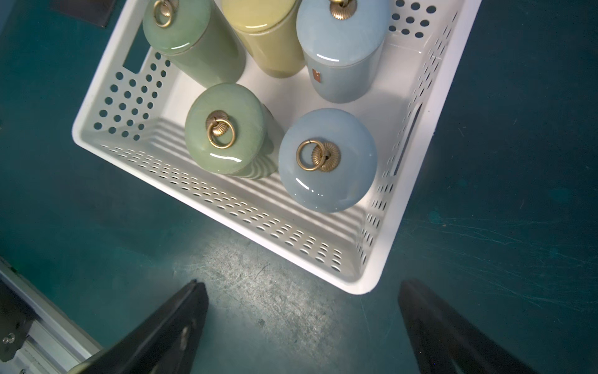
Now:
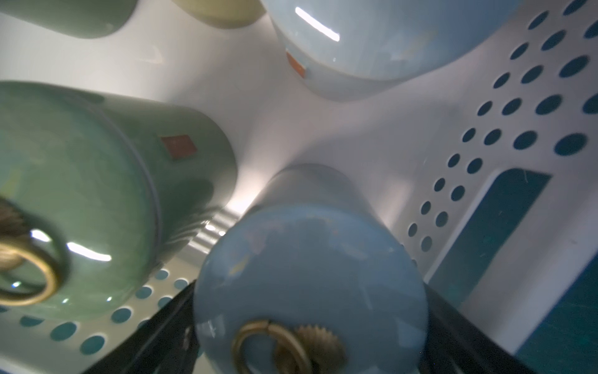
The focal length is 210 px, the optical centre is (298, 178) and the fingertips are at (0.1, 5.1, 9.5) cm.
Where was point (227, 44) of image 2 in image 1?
[281, 85]
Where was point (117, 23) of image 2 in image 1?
[234, 80]
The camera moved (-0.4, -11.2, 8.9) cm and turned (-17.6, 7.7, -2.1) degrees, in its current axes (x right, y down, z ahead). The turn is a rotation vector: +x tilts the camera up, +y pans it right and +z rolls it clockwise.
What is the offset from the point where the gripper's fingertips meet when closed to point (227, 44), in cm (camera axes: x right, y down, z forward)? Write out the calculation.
Same point in image 1: (281, 85)
Lens distortion: small, but non-square pixels can throw off triangulation
Depth by eye ≈ 13.3 cm
Right of the camera ≈ -4.5 cm
Down from the camera ≈ -7.9 cm
From the fingertips = (right, down, depth) - fingertips = (-4.5, -7.9, 13.3) - (0.1, 5.1, 9.5) = (-4.6, -13.0, 3.8) cm
Between the fingers? no
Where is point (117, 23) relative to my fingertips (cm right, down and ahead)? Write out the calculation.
Same point in image 1: (234, 80)
Lens distortion: small
Without the rotation = (234, 80) rotated by (17.6, -7.7, 2.1) degrees = (187, -29)
Parallax in x = 187 - 117 = 70 px
Pixels from centre = 187 - 298 = -111 px
Depth = (focal length * move right - pixels from centre * move ahead) / parallax = (210 * (-0.4) - (-111) * 8.9) / 70 = (-84 - (-987.9)) / 70 = 903.9 / 70 = 12.9 cm
Right of the camera ≈ -11.2 cm
Down from the camera ≈ -8.9 cm
From the fingertips = (right, down, depth) - fingertips = (-11.2, -8.9, 12.9) - (0.1, 5.1, 9.5) = (-11.3, -14.0, 3.4) cm
Between the fingers? no
